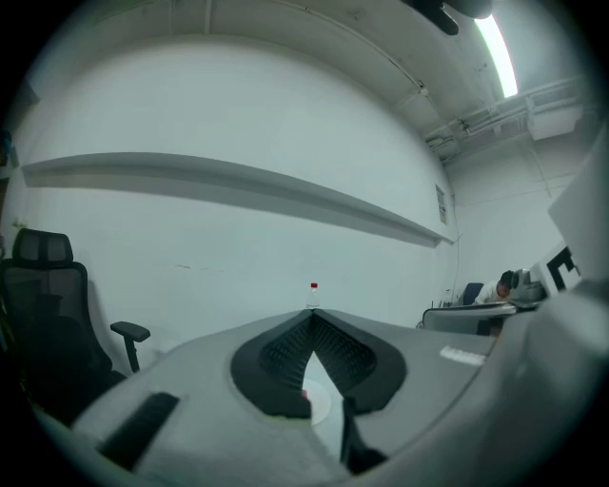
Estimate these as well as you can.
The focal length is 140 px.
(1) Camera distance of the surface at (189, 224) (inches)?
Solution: 24.3 in
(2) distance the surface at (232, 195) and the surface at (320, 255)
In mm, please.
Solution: 633 mm
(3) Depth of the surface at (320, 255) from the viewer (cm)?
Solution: 91.7 cm
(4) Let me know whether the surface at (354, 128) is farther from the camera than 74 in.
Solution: No
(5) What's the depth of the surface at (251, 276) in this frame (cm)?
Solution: 73.1 cm
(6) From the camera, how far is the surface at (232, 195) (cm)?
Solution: 72.0 cm
